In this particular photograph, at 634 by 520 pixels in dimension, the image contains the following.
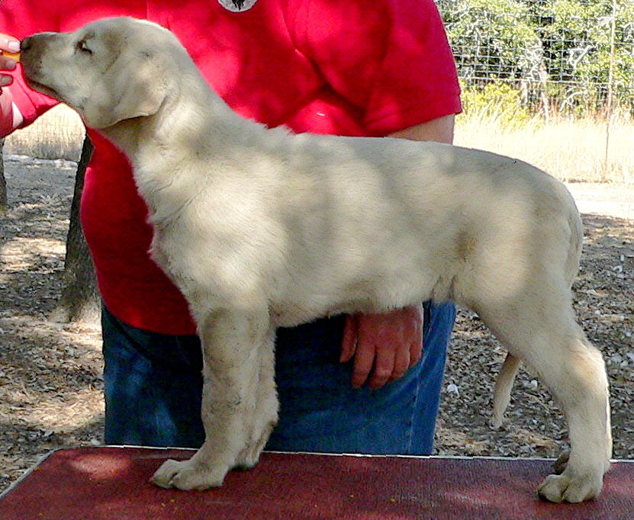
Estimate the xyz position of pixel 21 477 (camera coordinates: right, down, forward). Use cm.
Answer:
(-72, 53, 239)

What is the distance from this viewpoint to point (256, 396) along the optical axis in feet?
7.49

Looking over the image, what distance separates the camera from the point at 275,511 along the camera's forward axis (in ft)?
7.13

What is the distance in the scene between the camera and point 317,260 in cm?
213

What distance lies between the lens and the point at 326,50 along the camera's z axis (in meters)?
2.29

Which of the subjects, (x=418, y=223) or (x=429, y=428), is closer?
(x=418, y=223)

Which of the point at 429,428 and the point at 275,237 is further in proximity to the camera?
the point at 429,428

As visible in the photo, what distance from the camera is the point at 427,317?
8.63ft

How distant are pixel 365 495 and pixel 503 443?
11.3 feet

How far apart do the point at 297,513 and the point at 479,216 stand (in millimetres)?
771

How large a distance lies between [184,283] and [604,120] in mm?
13860

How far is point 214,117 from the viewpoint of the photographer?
2.17 meters

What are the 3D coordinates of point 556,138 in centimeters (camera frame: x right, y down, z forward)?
(348, -177, 1417)

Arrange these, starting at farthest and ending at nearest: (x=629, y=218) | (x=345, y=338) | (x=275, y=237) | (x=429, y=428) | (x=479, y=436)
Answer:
(x=629, y=218) > (x=479, y=436) > (x=429, y=428) > (x=345, y=338) > (x=275, y=237)

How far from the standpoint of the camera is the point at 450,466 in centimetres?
249

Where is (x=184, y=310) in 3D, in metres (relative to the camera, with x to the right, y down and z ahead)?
(-0.34, 0.13, 2.50)

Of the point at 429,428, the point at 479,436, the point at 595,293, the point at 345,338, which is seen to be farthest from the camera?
the point at 595,293

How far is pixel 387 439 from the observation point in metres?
2.72

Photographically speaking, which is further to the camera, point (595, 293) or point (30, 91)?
point (595, 293)

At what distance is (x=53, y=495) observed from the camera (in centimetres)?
227

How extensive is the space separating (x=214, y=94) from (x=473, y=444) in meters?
3.82

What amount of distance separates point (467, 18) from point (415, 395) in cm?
1579

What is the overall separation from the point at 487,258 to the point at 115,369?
3.87 ft
